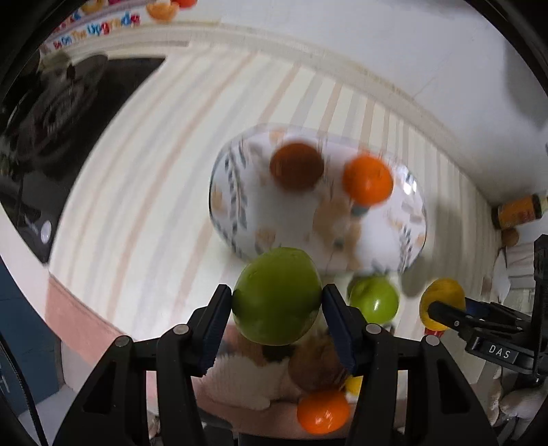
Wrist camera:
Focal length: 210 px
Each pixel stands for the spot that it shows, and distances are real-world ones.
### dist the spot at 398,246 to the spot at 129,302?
34.6 centimetres.

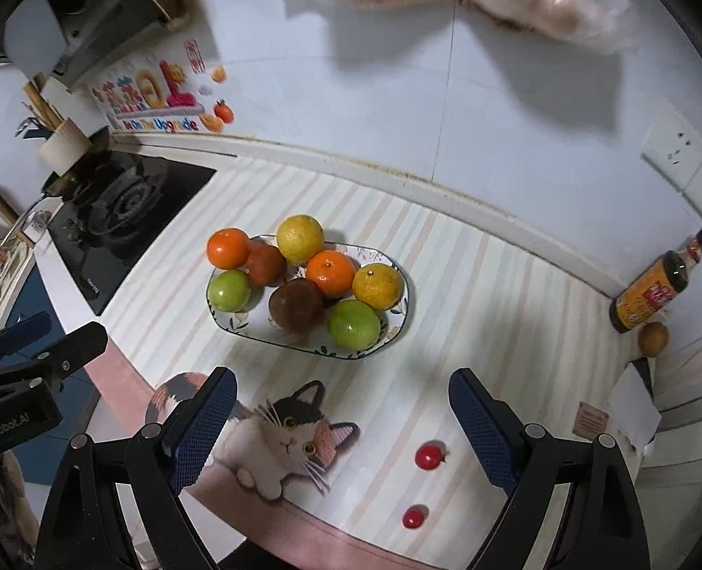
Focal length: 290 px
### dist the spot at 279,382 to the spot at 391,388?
13.7 centimetres.

